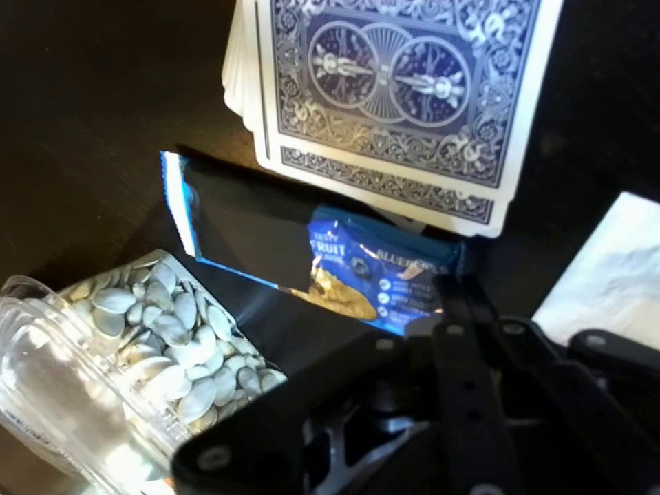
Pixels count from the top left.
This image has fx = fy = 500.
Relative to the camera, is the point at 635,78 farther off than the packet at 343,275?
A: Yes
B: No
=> B
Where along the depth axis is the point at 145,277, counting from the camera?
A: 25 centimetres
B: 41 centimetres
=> A
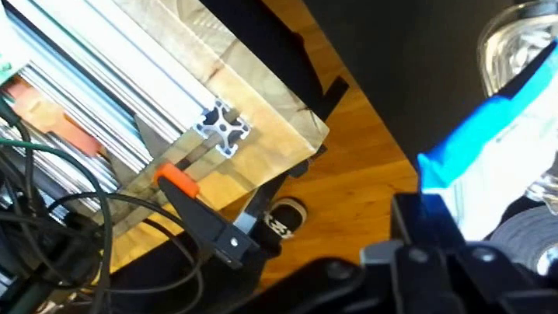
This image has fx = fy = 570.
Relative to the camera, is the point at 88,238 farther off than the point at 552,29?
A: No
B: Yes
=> B
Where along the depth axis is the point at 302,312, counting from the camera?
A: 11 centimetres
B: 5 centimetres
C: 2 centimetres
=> A
